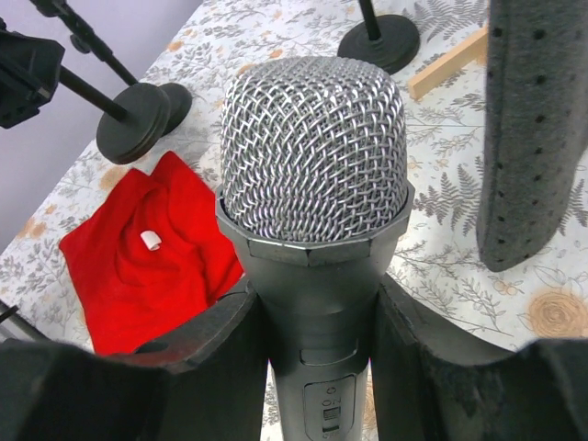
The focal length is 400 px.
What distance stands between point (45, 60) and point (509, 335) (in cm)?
48.2

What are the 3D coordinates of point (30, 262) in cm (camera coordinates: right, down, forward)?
(-38.6, 6.2, 60.7)

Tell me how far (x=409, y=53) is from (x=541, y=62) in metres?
0.371

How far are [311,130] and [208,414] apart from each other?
5.5 centimetres

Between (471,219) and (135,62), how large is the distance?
0.701m

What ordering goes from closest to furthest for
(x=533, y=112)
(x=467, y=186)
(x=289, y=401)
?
(x=289, y=401), (x=533, y=112), (x=467, y=186)

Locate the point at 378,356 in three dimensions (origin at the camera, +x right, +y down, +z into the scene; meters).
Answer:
(0.023, 0.038, 0.108)

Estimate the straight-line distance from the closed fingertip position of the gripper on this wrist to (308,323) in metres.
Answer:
0.045

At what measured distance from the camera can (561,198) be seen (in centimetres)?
25.1

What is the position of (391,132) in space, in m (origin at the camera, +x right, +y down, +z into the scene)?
(0.021, -0.019, 0.086)

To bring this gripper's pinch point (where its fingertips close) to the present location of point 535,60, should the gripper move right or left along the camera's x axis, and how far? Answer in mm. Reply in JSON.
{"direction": "right", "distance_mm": 90}

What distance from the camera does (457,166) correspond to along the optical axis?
0.400 m

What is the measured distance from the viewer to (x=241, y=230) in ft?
0.302

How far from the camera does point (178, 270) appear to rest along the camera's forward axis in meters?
0.442

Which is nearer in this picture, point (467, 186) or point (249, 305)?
point (249, 305)

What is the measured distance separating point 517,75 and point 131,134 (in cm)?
48.0

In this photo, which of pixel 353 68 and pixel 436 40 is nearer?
pixel 353 68

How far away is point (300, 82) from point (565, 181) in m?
0.236

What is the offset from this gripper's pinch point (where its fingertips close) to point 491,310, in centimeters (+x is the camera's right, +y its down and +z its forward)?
(15.6, 5.6, 17.1)

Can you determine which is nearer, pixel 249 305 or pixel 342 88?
pixel 342 88

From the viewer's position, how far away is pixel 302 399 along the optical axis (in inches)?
4.94

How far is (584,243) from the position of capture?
1.032ft

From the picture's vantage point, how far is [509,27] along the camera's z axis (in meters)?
0.155

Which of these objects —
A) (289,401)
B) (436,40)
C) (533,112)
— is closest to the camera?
(289,401)

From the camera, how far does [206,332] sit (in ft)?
0.282

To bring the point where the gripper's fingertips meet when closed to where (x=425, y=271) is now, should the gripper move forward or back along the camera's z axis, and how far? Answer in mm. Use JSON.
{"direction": "forward", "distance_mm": 210}

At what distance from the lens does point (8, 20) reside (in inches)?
24.50
